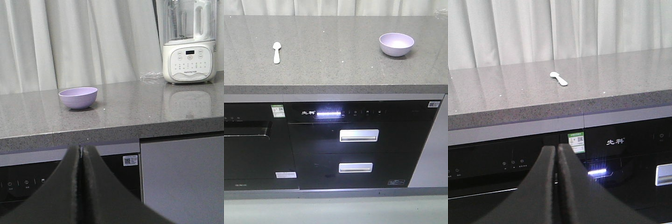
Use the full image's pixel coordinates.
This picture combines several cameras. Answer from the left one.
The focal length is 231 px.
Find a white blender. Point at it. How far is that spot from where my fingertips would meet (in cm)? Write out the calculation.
Where the fingertips would meet: at (82, 162), depth ~ 12.0 cm
White blender: at (189, 42), depth ~ 95.0 cm
Forward = object depth - fingertip depth = 95.0 - 12.0 = 83.0 cm
Right of the fingertips ~ 43.9 cm
Down from the fingertips ~ -28.5 cm
Distance = sqrt(forward**2 + right**2 + down**2) = sqrt(83.0**2 + 43.9**2 + (-28.5)**2) = 98.1 cm
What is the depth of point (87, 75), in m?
1.21
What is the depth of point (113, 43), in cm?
116.1
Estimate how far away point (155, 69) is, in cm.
118.4
